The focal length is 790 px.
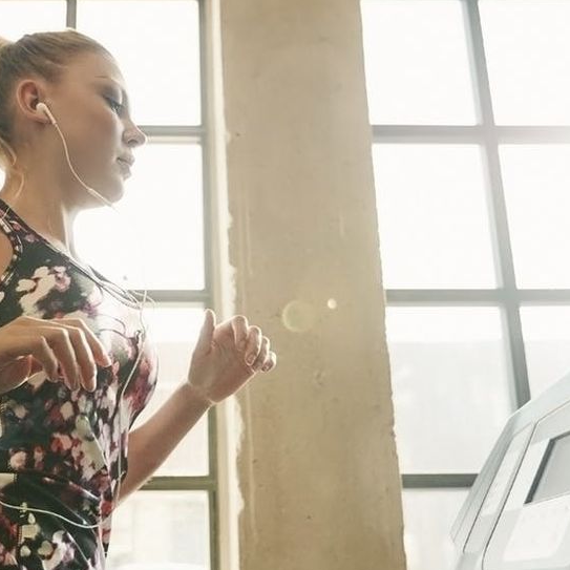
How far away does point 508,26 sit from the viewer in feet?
8.28

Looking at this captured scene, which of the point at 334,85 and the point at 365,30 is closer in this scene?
the point at 334,85

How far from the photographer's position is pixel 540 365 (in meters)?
2.11

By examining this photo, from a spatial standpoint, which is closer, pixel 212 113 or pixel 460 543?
pixel 460 543

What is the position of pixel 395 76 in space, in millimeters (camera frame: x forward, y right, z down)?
(2409, 318, -607)

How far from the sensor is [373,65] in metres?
2.43

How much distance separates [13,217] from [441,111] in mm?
1688

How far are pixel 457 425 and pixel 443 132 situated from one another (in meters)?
0.85

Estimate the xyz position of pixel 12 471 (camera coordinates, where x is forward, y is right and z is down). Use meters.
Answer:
(0.80, -0.29, 0.20)

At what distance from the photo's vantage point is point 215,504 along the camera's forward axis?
6.16 feet

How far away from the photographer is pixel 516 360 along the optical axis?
2.09 meters

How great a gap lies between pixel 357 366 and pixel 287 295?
0.22 metres

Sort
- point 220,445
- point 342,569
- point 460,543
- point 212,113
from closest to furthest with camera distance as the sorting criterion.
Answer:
point 460,543, point 342,569, point 220,445, point 212,113

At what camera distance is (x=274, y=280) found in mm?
1785

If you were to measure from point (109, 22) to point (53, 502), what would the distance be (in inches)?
74.2

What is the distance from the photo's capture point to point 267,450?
1.66 metres

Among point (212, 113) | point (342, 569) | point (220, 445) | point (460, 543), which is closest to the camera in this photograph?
point (460, 543)

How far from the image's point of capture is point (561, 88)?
2.44 metres

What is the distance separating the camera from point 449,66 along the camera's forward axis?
2.45 metres

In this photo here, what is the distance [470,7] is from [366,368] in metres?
1.32

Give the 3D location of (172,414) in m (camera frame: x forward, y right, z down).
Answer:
(1.18, -0.17, 0.20)

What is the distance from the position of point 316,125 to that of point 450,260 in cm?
55
